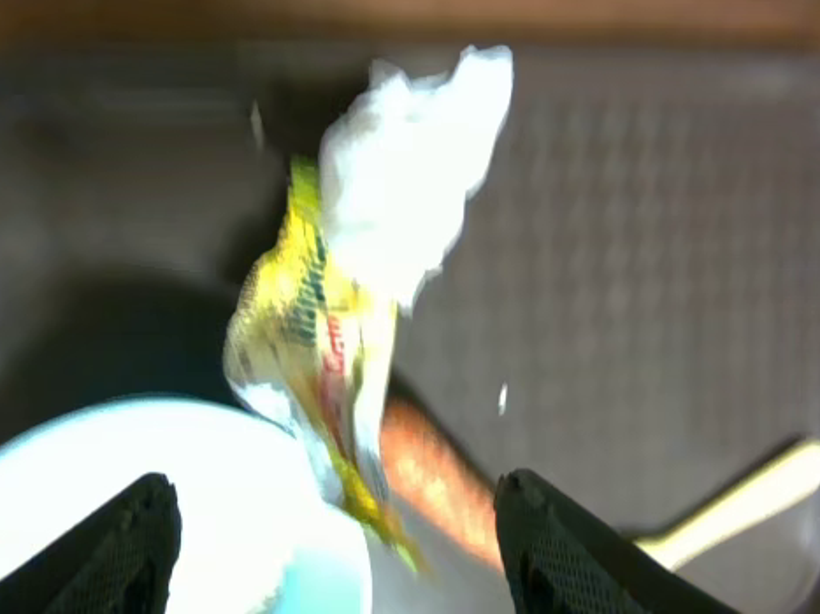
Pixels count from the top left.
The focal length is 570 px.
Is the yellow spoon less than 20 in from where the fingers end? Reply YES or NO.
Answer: YES
